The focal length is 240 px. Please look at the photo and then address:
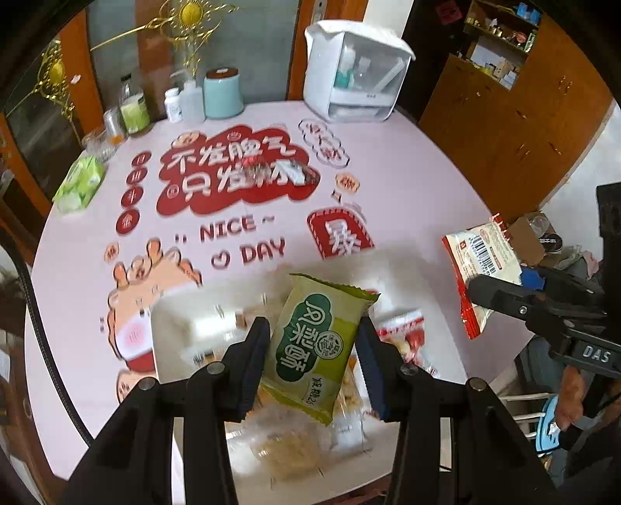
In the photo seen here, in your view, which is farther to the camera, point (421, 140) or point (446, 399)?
point (421, 140)

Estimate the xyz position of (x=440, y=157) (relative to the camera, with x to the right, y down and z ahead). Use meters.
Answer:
(0.403, -0.324, 0.599)

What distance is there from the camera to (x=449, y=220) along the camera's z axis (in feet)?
1.504

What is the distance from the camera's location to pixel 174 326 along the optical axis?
0.248 meters

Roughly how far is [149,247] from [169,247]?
0.129 ft

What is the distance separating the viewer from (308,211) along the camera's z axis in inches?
16.02

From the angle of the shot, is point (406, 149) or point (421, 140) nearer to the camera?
point (406, 149)

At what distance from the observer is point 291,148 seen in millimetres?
495

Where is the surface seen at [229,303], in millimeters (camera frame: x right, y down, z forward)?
(-96, 50, 278)

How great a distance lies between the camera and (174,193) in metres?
0.388

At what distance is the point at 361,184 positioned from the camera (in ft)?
1.522

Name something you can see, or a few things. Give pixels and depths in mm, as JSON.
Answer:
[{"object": "pink table", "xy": [408, 186], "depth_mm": 490}, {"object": "white box", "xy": [183, 330], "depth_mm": 269}, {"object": "green snack pack", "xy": [314, 342], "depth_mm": 109}]

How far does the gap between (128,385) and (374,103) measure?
811mm

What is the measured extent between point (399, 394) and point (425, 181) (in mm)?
566

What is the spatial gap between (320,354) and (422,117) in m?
2.536

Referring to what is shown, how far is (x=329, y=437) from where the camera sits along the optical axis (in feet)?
0.741

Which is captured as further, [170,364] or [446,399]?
[170,364]

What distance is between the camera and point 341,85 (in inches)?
18.98
